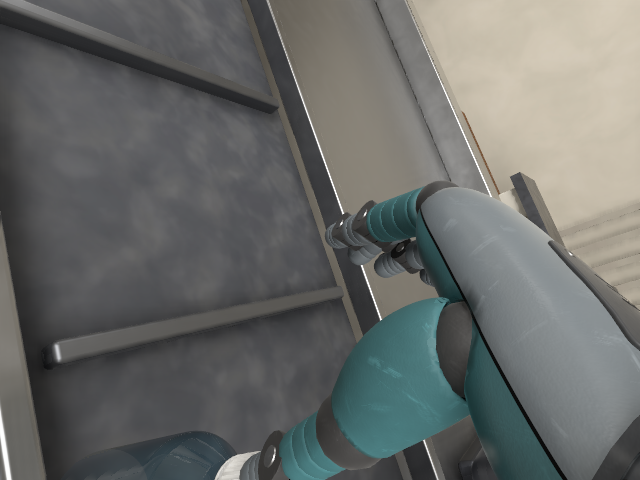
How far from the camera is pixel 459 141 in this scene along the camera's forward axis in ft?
3.841

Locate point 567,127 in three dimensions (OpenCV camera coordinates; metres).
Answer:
(1.498, -0.681, 2.540)

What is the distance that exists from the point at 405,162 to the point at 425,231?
87.1cm

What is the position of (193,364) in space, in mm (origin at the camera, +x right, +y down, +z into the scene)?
(-101, 99, 335)

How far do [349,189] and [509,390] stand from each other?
0.625 m

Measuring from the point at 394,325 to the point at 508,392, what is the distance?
3.1 cm

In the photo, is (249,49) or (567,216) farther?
(567,216)

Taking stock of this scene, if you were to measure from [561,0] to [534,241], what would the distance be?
3.176 m

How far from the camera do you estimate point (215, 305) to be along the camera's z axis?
37.4 centimetres

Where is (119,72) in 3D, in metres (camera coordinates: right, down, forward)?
(-0.187, -0.156, 0.392)

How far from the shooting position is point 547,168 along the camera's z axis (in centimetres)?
260.6

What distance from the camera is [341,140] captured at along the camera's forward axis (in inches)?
29.14

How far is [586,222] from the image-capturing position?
8.009 ft

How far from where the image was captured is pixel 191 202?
39.8 cm

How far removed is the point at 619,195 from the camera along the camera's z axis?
2397 mm

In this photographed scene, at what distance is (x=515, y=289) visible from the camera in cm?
8.8

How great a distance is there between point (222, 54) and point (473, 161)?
82.2cm

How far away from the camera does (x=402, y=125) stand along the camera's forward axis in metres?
1.050

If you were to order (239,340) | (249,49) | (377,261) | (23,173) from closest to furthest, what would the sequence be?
1. (377,261)
2. (23,173)
3. (239,340)
4. (249,49)

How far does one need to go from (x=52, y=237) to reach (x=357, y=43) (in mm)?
919

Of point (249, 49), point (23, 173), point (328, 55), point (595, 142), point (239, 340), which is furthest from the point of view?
point (595, 142)

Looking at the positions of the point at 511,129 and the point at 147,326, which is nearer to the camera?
the point at 147,326

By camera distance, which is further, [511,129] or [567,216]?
[511,129]
